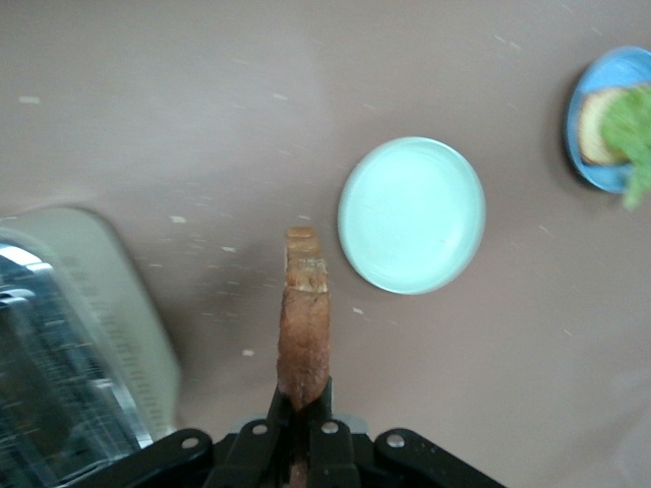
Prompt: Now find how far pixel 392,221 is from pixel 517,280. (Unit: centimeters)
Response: 23.3 centimeters

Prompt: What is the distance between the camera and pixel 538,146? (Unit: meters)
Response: 0.560 meters

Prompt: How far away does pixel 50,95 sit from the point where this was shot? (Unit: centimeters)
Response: 38.8 centimeters

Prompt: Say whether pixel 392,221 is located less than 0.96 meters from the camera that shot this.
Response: Yes

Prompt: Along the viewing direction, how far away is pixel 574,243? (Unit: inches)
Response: 24.0 inches

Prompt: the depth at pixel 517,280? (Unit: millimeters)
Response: 592 millimeters

